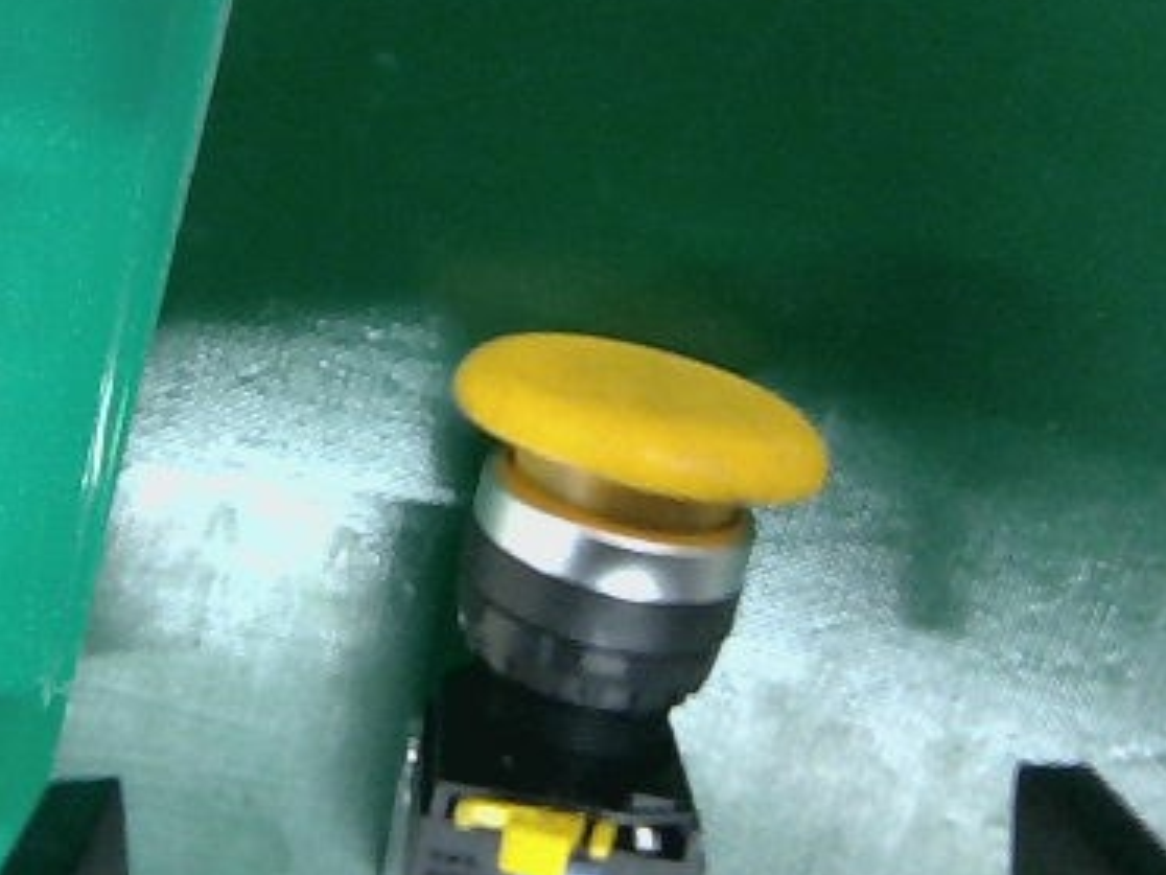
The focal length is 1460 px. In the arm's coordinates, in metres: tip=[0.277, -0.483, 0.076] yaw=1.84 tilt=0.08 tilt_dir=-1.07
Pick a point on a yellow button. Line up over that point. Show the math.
Yellow button: at (644, 418)
Going straight down, the gripper lands at: (558, 804)
Error right in the picture ≈ 0.009 m
Error up in the picture ≈ 0.045 m
Picture right, in the arm's axes = (cos(yaw), sin(yaw)) = (cos(1.84), sin(1.84)) = (-0.266, 0.964)
Picture up, in the arm's axes = (-sin(yaw), cos(yaw)) = (-0.964, -0.266)
Move = error right × picture right + error up × picture up = 0.009 × (-0.266, 0.964) + 0.045 × (-0.964, -0.266) = (-0.046, -0.003) m
Goal = tip + move = (0.277, -0.483) + (-0.046, -0.003) = (0.231, -0.486) m
Length of the move = √((-0.046)² + (-0.003)²) = 0.046 m
Already lined up (within 0.02 m)? 0.046 ≥ 0.02, so no
